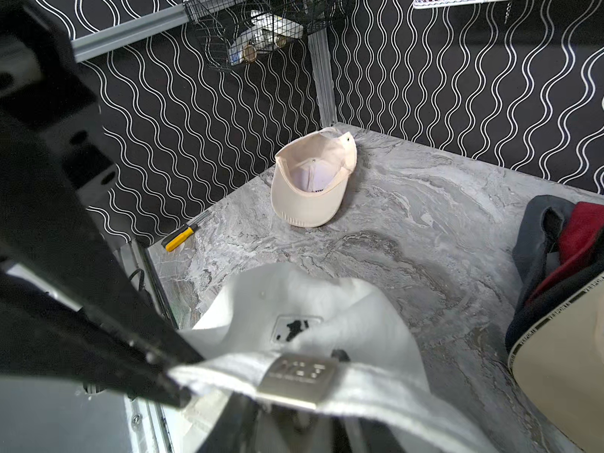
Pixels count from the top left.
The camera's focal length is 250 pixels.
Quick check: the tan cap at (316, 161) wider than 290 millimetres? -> no
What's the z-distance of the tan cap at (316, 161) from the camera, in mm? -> 745 millimetres
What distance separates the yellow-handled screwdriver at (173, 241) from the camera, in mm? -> 645 millimetres
